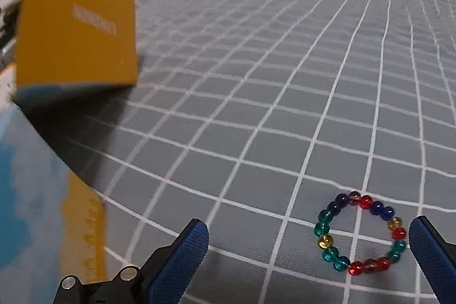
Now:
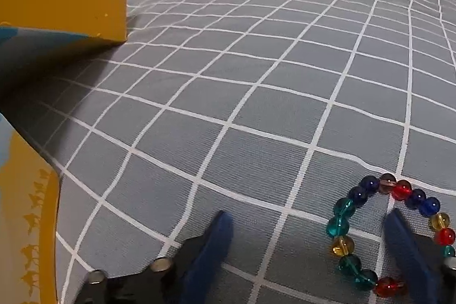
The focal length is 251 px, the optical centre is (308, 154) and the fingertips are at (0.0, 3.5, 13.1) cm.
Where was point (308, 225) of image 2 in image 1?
[302, 228]
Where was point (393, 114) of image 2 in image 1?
[360, 146]
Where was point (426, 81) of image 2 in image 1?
[390, 115]
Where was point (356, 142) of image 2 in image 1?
[331, 170]
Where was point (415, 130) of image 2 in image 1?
[377, 158]
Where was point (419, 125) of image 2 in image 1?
[381, 153]
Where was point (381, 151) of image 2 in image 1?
[350, 175]
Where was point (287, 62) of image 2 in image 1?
[279, 107]
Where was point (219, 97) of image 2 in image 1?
[230, 140]
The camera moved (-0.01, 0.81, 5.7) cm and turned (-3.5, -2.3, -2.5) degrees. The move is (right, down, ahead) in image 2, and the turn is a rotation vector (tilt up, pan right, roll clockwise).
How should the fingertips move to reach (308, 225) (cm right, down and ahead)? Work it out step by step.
In image 1: (302, 228)
Lens distortion: too large to triangulate
Estimated depth: about 10.8 cm
Right of the camera = (x - centre x) * depth / focal length = (308 - 308) * 10.8 / 251 = 0.0 cm
Down from the camera = (y - centre y) * depth / focal length = (225 - 154) * 10.8 / 251 = 3.1 cm
From the fingertips = (right, down, depth) - fingertips = (0.0, 3.1, 10.8) - (0.0, 3.5, 13.1) = (0.0, -0.4, -2.3) cm
Would the fingertips close on that exact spot? yes
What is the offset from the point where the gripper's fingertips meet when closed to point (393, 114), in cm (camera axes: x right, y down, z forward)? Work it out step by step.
In image 1: (360, 146)
Lens distortion: too large to triangulate
Estimated depth: about 15.5 cm
Right of the camera: about 5.5 cm
Down from the camera: about -2.6 cm
From the fingertips = (right, down, depth) - fingertips = (5.5, -2.6, 15.5) - (0.0, 3.5, 13.1) = (5.5, -6.1, 2.4) cm
Would the fingertips close on that exact spot? no
